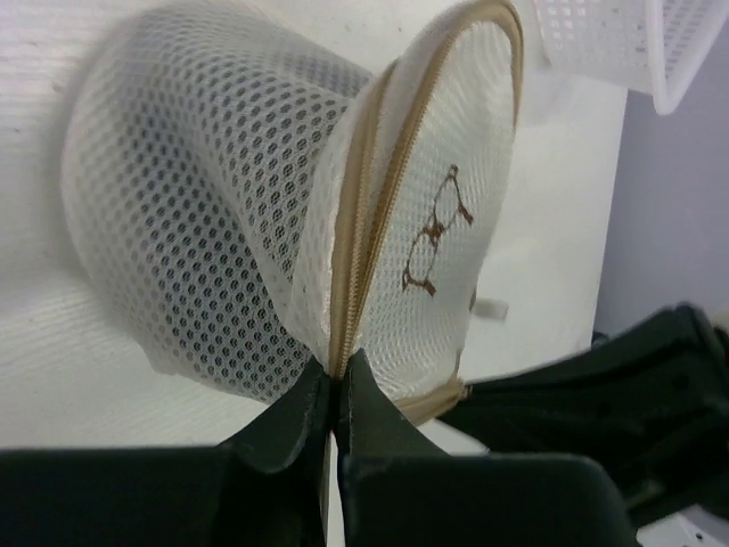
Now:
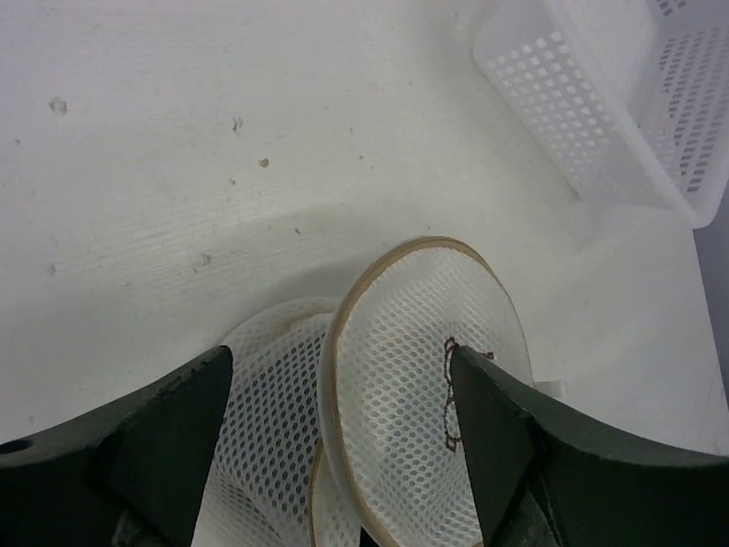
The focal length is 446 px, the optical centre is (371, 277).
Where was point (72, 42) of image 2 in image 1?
out of view
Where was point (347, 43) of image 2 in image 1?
out of view
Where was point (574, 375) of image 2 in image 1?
[497, 252]
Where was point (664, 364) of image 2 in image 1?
[567, 264]
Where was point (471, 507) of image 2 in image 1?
[415, 333]
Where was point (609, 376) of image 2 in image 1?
[524, 262]
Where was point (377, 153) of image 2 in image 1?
out of view
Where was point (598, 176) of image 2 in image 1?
[583, 34]
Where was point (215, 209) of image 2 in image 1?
out of view
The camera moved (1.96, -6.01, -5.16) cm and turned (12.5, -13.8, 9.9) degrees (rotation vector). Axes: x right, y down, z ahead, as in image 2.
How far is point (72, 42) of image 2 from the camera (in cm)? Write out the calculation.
Same point in image 1: out of view, so can't triangulate
Depth ≈ 22.4 cm
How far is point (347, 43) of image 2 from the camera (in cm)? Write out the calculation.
Same point in image 1: out of view, so can't triangulate
Depth ≈ 30.9 cm
